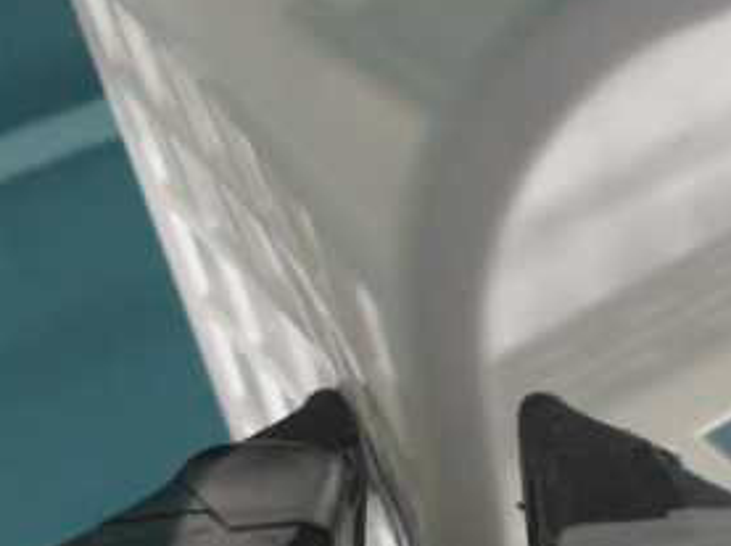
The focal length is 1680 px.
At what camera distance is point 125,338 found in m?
0.53

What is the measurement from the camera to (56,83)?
0.50 m

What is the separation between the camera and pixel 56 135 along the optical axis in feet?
1.64

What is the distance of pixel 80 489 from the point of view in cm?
53.7

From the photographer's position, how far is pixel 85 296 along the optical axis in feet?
1.70

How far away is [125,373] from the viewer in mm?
531

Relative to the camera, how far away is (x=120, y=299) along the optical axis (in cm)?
52.3
